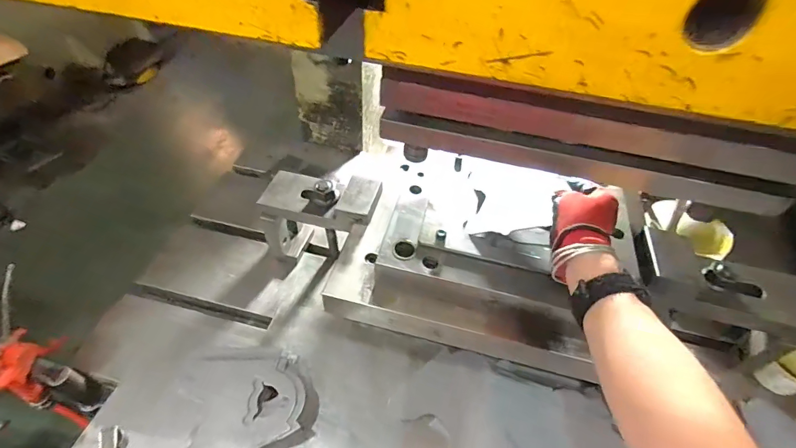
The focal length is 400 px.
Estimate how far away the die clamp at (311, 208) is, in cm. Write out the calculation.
Opposite edges: (256, 203), (377, 203)
Actual span ≈ 19.9 cm
Apparent span = 377 − 256 = 121 px
Depth = focal length × actual span ÷ apparent span = 400 × 19.9 ÷ 121 = 65.8 cm
